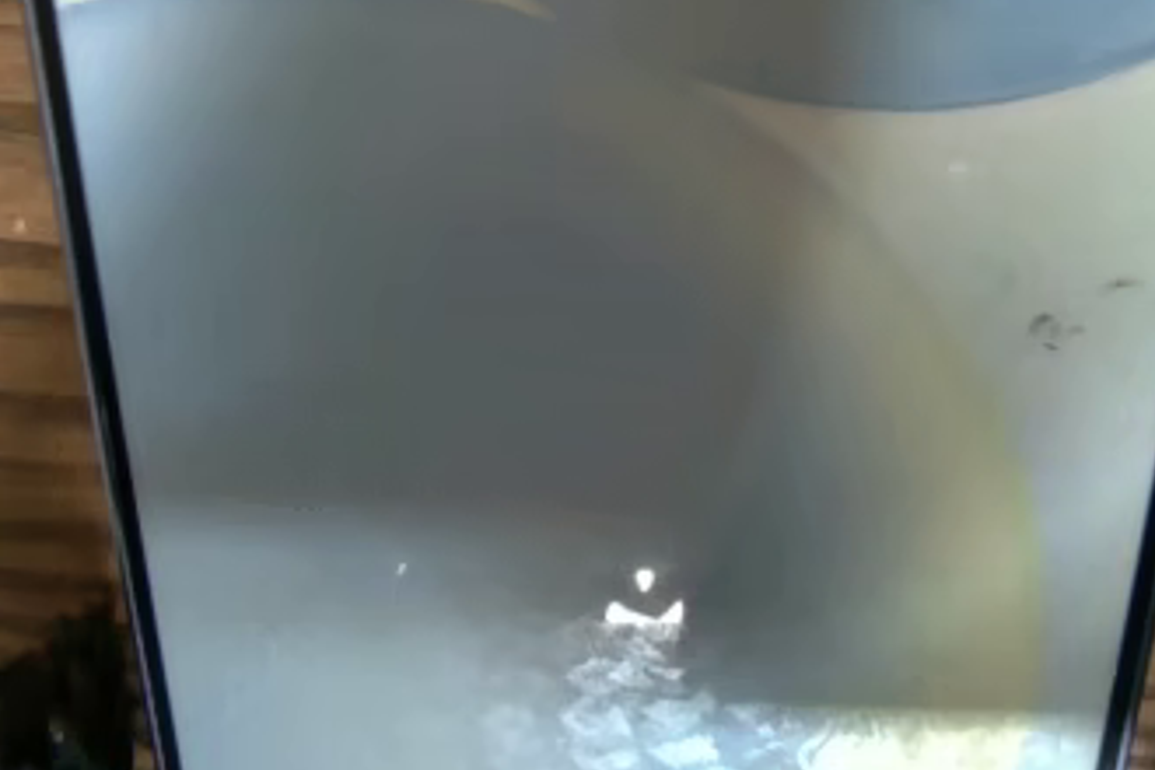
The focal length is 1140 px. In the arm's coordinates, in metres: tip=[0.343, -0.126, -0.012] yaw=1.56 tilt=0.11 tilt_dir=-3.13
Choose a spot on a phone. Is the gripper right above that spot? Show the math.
Phone: at (656, 36)
Going straight down, the gripper lands at: (660, 701)
Error right in the picture ≈ -0.001 m
Error up in the picture ≈ 0.056 m
Picture right, in the arm's axes = (cos(yaw), sin(yaw)) = (cos(1.56), sin(1.56)) = (0.011, 1.000)
Picture up, in the arm's axes = (-sin(yaw), cos(yaw)) = (-1.000, 0.011)
Move = error right * picture right + error up * picture up = -0.001 * (0.011, 1.000) + 0.056 * (-1.000, 0.011) = (-0.056, 0.000) m
New position = tip + move = (0.343, -0.126) + (-0.056, 0.000) = (0.287, -0.126) m
Length of the move = sqrt((-0.056)^2 + 0.000^2) = 0.056 m
Lined up (within 0.02 m)? 0.056 >= 0.02, so no
